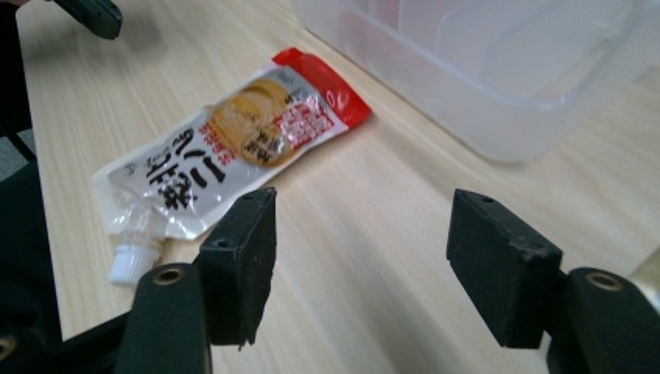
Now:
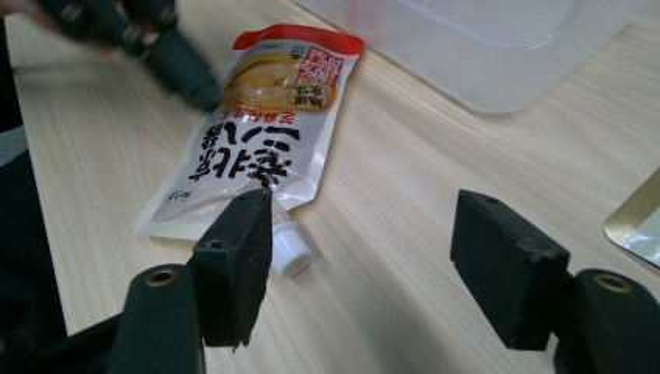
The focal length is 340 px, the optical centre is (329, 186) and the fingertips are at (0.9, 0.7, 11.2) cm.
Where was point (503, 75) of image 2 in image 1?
[515, 130]
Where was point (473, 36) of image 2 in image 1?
[485, 90]
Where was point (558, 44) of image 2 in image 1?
[572, 105]
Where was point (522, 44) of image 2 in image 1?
[533, 102]
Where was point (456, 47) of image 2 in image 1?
[468, 97]
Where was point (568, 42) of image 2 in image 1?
[585, 99]
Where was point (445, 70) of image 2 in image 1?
[456, 116]
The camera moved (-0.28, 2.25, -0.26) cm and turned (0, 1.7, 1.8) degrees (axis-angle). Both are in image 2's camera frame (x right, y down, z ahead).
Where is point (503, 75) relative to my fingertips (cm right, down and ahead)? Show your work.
Same point in image 1: (515, 130)
Lens distortion: small
Corrected for the turn = (515, 130) rotated by (0, -1.7, -1.8) degrees = (500, 125)
Parallax in y = 125 − 75 = 50 px
Pixels from centre = 125 − 186 = -61 px
Depth = (focal length × move down − pixels from centre × move ahead) ÷ parallax = (340 × 2.25 − (-61) × (-0.26)) ÷ 50 = (765 − 15.86) ÷ 50 = 749.14 ÷ 50 = 15.0 cm
Right of the camera ≈ 7.8 cm
Down from the camera ≈ -5.0 cm
Offset = (right, down, depth) − fingertips = (7.8, -5.0, 15.0) − (0.9, 0.7, 11.2) = (6.9, -5.7, 3.8) cm
Would closing now pinch that exact spot? no
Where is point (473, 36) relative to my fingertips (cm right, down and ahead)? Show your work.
Same point in image 1: (485, 90)
Lens distortion: small
Corrected for the turn = (485, 90) rotated by (0, -1.7, -1.8) degrees = (470, 87)
Parallax in y = 87 − 36 = 51 px
Pixels from centre = 87 − 186 = -99 px
Depth = (focal length × move down − pixels from centre × move ahead) ÷ parallax = (340 × 2.25 − (-99) × (-0.26)) ÷ 51 = (765 − 25.74) ÷ 51 = 739.26 ÷ 51 = 14.5 cm
Right of the camera = (x − centre x) × depth ÷ focal length = (473 − 329) × 14.5 ÷ 340 = 6.1 cm
Down from the camera = (y − centre y) × depth ÷ focal length = (36 − 186) × 14.5 ÷ 340 = -6.4 cm
Offset = (right, down, depth) − fingertips = (6.1, -6.4, 14.5) − (0.9, 0.7, 11.2) = (5.2, -7.1, 3.3) cm
Would closing now pinch that exact spot? no
